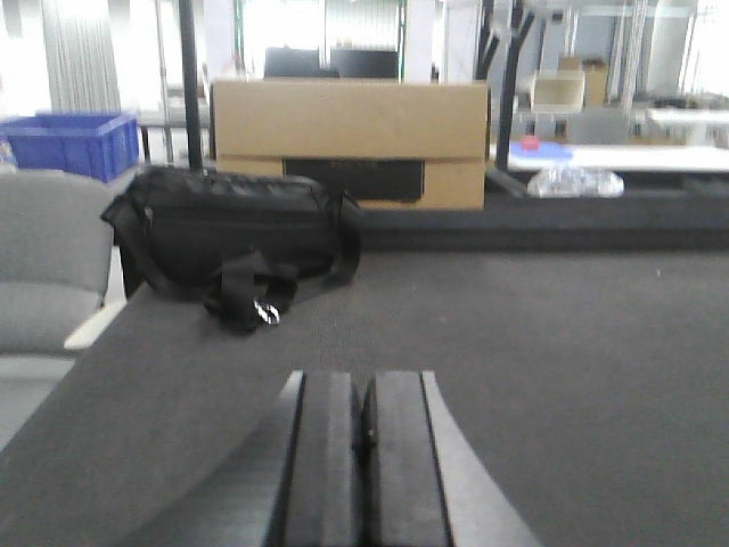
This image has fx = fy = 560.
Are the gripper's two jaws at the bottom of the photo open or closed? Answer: Closed
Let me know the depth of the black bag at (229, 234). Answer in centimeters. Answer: 78.2
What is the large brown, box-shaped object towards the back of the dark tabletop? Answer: It looks like a cardboard box.
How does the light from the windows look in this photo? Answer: The windows in the background are very bright and look washed out.
